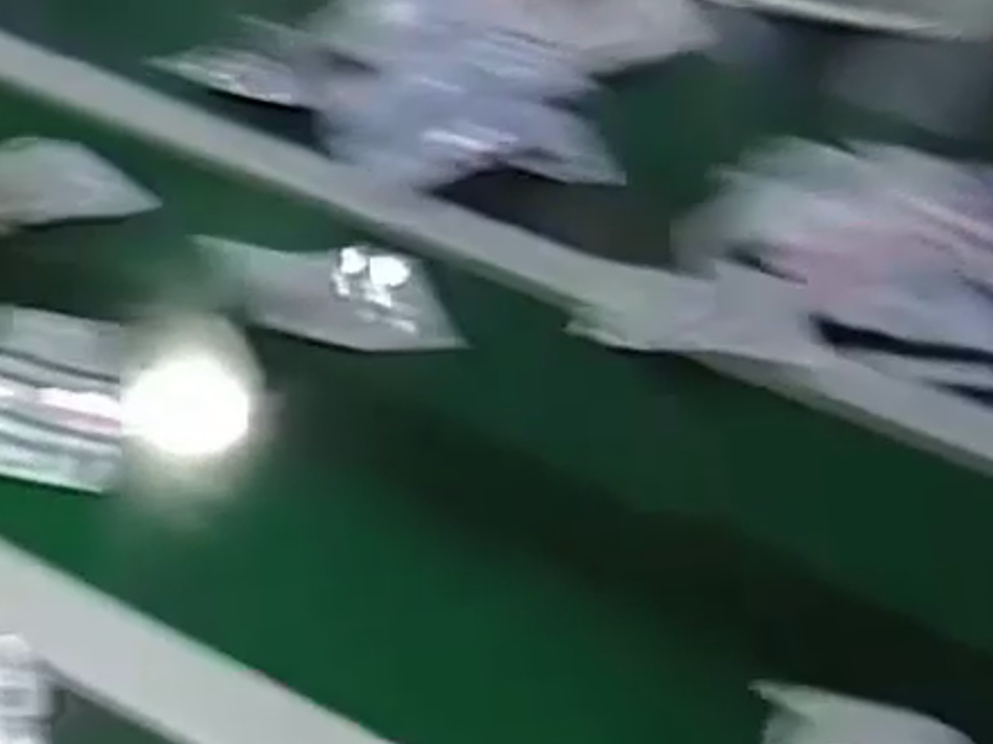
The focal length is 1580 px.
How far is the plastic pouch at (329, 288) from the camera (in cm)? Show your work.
Edges: (194, 245), (461, 344)
Real size ≈ 18.6 cm
Size in pixels = sqrt((461 - 194)^2 + (344 - 245)^2) = 285 px
Depth = focal length * real size / size in pixels = 1580 * 18.6 / 285 = 103.1 cm
